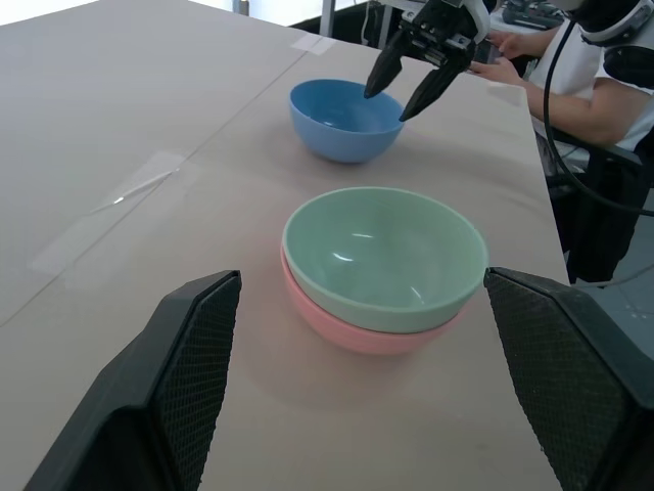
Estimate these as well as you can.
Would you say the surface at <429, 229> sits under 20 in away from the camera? Yes.
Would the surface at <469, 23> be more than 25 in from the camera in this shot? No.
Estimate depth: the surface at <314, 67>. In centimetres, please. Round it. About 64 cm from the camera.
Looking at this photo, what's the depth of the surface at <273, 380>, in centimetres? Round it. Depth: 25 cm.
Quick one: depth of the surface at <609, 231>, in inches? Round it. Estimated at 33 in.
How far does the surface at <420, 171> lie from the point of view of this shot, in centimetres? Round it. Somewhere near 45 cm.
